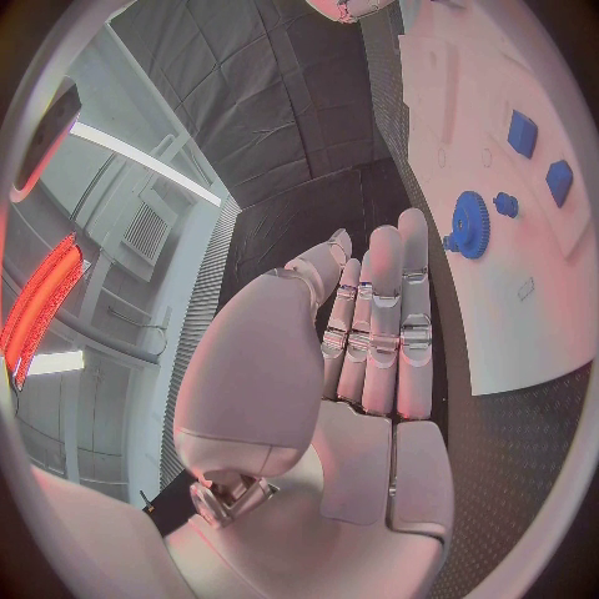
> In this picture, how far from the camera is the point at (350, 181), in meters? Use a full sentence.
Measured from the camera, the point at (350, 181) is 0.968 meters away.
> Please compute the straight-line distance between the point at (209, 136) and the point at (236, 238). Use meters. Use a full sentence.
The direct distance between the point at (209, 136) and the point at (236, 238) works out to 0.677 meters.
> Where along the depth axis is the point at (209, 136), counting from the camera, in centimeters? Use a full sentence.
Seen from the camera, the point at (209, 136) lies at a depth of 89.4 centimeters.
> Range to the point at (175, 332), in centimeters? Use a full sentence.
Measured from the camera, the point at (175, 332) is 131.0 centimeters away.
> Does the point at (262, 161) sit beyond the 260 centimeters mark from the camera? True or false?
false
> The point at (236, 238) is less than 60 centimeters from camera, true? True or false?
false
